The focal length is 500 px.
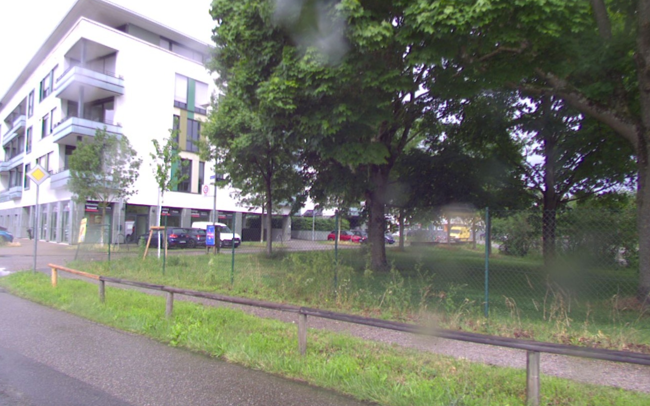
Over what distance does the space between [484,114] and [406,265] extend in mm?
7954

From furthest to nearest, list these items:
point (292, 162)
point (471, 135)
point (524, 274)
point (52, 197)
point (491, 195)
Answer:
point (52, 197) → point (471, 135) → point (292, 162) → point (524, 274) → point (491, 195)

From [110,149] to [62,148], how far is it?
10808 mm

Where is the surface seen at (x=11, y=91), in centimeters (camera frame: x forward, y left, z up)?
(5886, 3858, 1334)

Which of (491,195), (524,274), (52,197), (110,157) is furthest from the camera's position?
(52,197)

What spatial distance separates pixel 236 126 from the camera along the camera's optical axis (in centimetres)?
1633

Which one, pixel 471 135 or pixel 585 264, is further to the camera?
pixel 585 264

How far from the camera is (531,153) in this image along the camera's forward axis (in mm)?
33169

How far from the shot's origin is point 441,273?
19421 millimetres

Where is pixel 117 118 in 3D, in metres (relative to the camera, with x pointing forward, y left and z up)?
(36.86, 15.79, 6.26)

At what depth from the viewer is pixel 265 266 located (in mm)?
20110

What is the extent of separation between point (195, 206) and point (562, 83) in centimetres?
3711

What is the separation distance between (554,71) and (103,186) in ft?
91.2

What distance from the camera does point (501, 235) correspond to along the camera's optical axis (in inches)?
1738

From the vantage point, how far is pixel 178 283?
12334 mm

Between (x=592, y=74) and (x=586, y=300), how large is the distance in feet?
16.7

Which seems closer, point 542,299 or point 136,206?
point 542,299

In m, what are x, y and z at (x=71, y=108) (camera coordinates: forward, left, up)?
(40.22, 21.13, 7.64)

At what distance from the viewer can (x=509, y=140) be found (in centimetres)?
2340

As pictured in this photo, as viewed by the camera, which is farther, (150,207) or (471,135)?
(150,207)

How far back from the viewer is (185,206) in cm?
4248

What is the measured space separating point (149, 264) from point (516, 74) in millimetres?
13577

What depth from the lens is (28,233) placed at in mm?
48640
